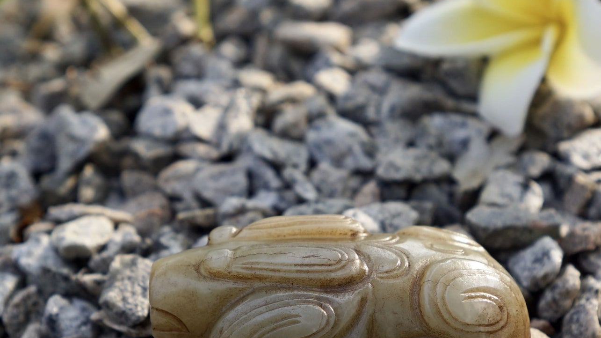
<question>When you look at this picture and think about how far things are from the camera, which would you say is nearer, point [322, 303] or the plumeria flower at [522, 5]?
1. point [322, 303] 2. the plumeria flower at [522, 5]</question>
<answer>1. point [322, 303]</answer>
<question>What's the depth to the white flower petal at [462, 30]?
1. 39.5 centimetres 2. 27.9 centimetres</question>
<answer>2. 27.9 centimetres</answer>
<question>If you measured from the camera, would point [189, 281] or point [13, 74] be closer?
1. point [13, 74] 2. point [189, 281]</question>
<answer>2. point [189, 281]</answer>
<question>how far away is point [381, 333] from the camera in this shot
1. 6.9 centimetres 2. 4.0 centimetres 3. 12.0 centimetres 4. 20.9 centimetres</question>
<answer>4. 20.9 centimetres</answer>
